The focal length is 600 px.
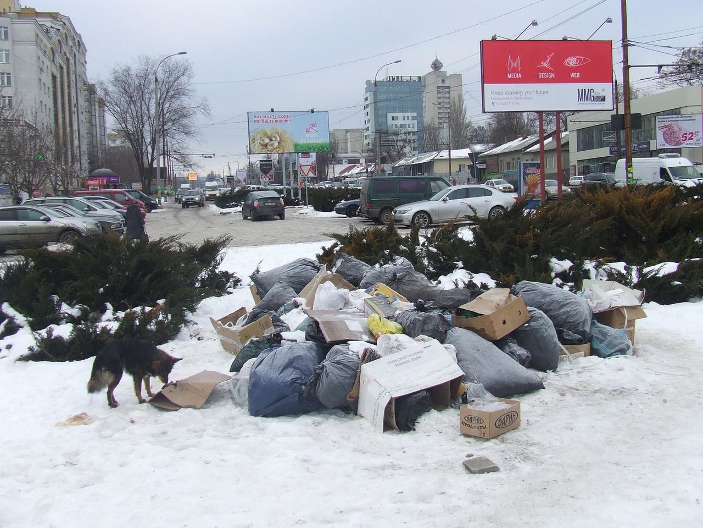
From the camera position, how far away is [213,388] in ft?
15.7

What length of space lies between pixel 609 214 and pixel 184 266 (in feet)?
21.0

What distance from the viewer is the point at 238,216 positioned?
3450 centimetres

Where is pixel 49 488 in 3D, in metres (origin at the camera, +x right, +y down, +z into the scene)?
(-1.70, 1.26, 3.39)

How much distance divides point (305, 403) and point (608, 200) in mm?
6756

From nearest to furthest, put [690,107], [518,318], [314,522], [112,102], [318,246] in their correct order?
[314,522] < [518,318] < [318,246] < [690,107] < [112,102]

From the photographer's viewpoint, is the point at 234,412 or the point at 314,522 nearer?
the point at 314,522

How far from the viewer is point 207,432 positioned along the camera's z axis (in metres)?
4.21

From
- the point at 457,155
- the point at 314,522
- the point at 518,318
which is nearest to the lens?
the point at 314,522

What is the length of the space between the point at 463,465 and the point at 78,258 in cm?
528

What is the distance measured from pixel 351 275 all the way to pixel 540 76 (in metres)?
15.4

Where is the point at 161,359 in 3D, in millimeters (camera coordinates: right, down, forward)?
(-1486, 744, 4707)

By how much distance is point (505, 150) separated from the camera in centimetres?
6912

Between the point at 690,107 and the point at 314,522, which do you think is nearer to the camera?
the point at 314,522

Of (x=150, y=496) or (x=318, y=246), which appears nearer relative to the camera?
(x=150, y=496)

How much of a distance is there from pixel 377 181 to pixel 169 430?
18.9 m

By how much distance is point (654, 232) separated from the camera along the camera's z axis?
8.78 metres

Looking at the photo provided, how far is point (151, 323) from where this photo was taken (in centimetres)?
643

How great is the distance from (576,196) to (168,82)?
2389 inches

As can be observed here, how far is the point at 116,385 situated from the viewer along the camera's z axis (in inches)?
185

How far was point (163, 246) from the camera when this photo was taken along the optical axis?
787 cm

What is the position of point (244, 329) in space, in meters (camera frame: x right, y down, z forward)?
(-1.03, 0.63, 5.79)

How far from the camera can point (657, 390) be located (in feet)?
15.7
